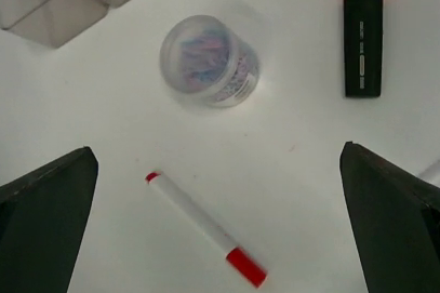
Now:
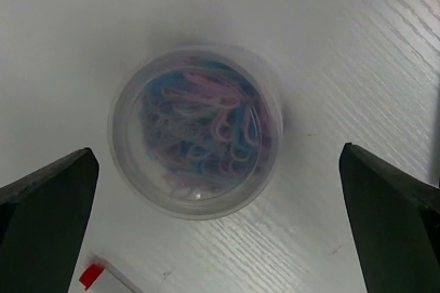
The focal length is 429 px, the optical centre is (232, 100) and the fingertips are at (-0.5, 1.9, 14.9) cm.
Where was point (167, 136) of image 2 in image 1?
[189, 68]
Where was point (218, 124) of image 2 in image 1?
[212, 58]
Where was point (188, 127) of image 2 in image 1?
[199, 61]
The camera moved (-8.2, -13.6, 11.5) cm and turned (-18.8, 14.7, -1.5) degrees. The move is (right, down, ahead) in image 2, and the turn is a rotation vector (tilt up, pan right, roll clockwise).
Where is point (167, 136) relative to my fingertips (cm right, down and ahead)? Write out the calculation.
Same point in image 1: (189, 68)
Lens distortion: small
Corrected for the turn = (189, 68) rotated by (18.8, -14.7, 1.5) degrees = (65, -94)
Parallax in y = -94 − 136 = -230 px
Pixels from centre = -94 − 100 = -194 px
Depth = (focal length × move down − pixels from centre × move ahead) ÷ parallax = (429 × (-13.6) − (-194) × 11.5) ÷ (-230) = (-5834.4 − (-2231)) ÷ (-230) = -3603.4 ÷ (-230) = 15.7 cm
Right of the camera = (x − centre x) × depth ÷ focal length = (167 − 232) × 15.7 ÷ 429 = -2.4 cm
Down from the camera = (y − centre y) × depth ÷ focal length = (136 − 100) × 15.7 ÷ 429 = 1.3 cm
Offset = (right, down, depth) − fingertips = (-2.4, 1.3, 15.7) − (-0.5, 1.9, 14.9) = (-1.9, -0.6, 0.8) cm
Between the fingers? maybe
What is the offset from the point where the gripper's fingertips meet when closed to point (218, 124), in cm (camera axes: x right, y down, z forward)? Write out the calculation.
Same point in image 1: (212, 58)
Lens distortion: small
Corrected for the turn = (212, 58) rotated by (18.8, -14.7, 1.5) degrees = (93, -104)
Parallax in y = -104 − 124 = -228 px
Pixels from centre = -104 − 100 = -204 px
Depth = (focal length × move down − pixels from centre × move ahead) ÷ parallax = (429 × (-13.6) − (-204) × 11.5) ÷ (-228) = (-5834.4 − (-2346)) ÷ (-228) = -3488.4 ÷ (-228) = 15.3 cm
Right of the camera = (x − centre x) × depth ÷ focal length = (218 − 232) × 15.3 ÷ 429 = -0.5 cm
Down from the camera = (y − centre y) × depth ÷ focal length = (124 − 100) × 15.3 ÷ 429 = 0.9 cm
Offset = (right, down, depth) − fingertips = (-0.5, 0.9, 15.3) − (-0.5, 1.9, 14.9) = (0.0, -1.0, 0.4) cm
Between the fingers? maybe
